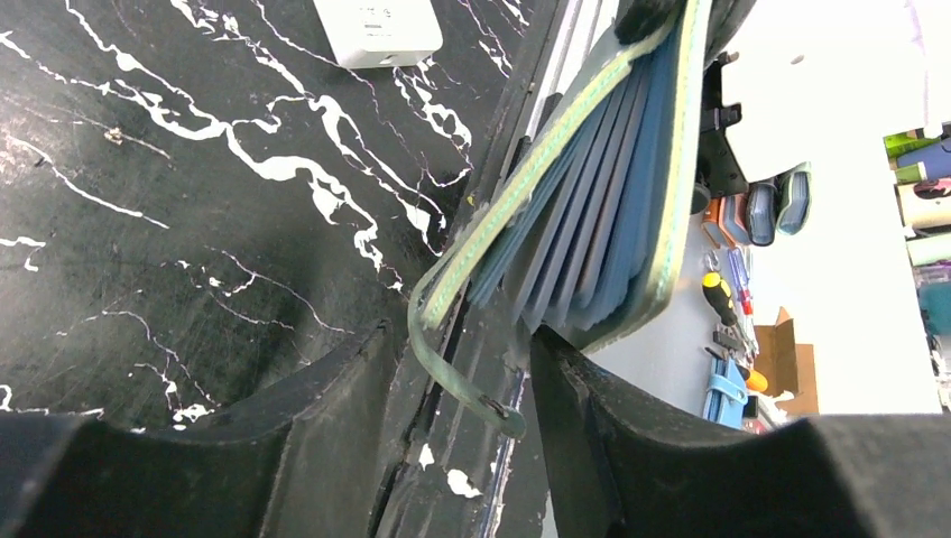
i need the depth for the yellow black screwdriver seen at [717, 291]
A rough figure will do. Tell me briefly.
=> That's 614 millimeters.
